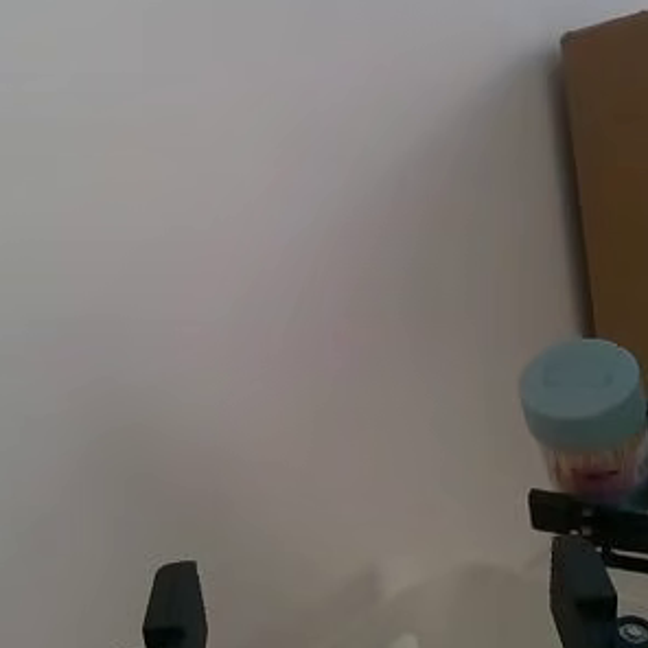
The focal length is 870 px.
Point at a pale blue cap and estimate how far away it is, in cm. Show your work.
Position in the image: (583, 388)
Edge pixels: (523, 409), (640, 383)
Size in pixels = sqrt((640 - 523)**2 + (409 - 383)**2) = 120 px
Actual size ~ 4.9 cm
Distance from the camera = focal length * actual size / size in pixels = 870 * 4.9 / 120 = 35.5 cm
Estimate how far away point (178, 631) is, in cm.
17.0
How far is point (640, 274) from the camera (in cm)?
85.6
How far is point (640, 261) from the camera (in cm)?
85.3
